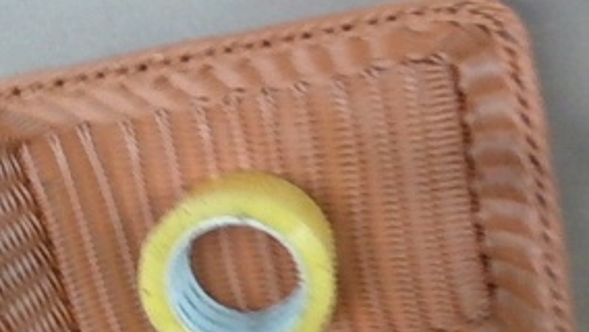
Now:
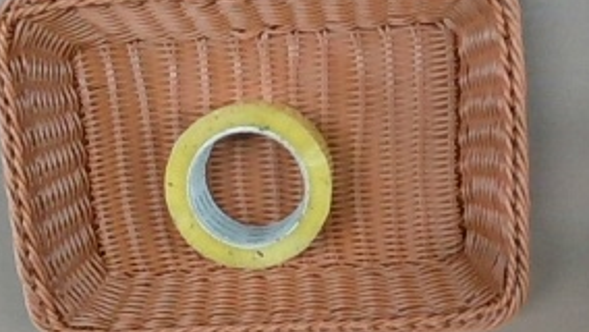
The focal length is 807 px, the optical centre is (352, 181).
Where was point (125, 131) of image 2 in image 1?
[91, 225]
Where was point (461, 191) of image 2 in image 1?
[484, 246]
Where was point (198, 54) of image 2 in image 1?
[159, 130]
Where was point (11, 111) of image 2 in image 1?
out of view
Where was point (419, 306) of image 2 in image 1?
out of view
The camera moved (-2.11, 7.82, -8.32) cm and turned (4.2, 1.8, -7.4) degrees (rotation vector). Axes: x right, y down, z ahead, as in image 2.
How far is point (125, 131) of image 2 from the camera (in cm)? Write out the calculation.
In image 1: (91, 225)
Lens distortion: small
Corrected for the turn = (91, 225) rotated by (-4.2, -1.8, 7.4) degrees = (54, 249)
Shift in y = 249 − 131 = 118 px
Pixels from centre = 249 − 181 = 68 px
Depth = (focal length × move down − pixels from centre × move ahead) / shift = (807 × 7.82 − 68 × (-8.32)) / 118 = (6310.74 − (-565.76)) / 118 = 6876.5 / 118 = 58.3 cm
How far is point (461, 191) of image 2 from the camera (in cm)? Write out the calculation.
In image 1: (484, 246)
Lens distortion: small
Corrected for the turn = (484, 246) rotated by (-4.2, -1.8, 7.4) degrees = (446, 320)
Shift in y = 320 − 191 = 129 px
Pixels from centre = 320 − 181 = 139 px
Depth = (focal length × move down − pixels from centre × move ahead) / shift = (807 × 7.82 − 139 × (-8.32)) / 129 = (6310.74 − (-1156.48)) / 129 = 7467.22 / 129 = 57.9 cm
